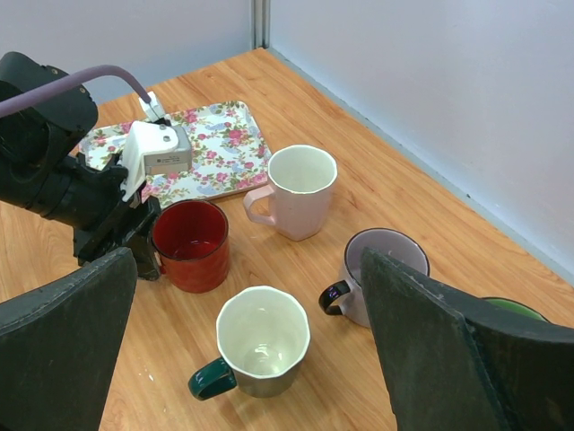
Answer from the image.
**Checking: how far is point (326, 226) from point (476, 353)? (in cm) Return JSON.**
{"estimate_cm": 47.5}

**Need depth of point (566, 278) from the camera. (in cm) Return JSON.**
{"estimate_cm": 53.1}

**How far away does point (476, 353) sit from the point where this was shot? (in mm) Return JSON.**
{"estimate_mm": 79}

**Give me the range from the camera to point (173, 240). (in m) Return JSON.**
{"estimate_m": 0.480}

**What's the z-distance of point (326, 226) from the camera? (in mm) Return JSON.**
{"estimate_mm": 554}

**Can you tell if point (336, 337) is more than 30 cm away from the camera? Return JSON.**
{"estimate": true}

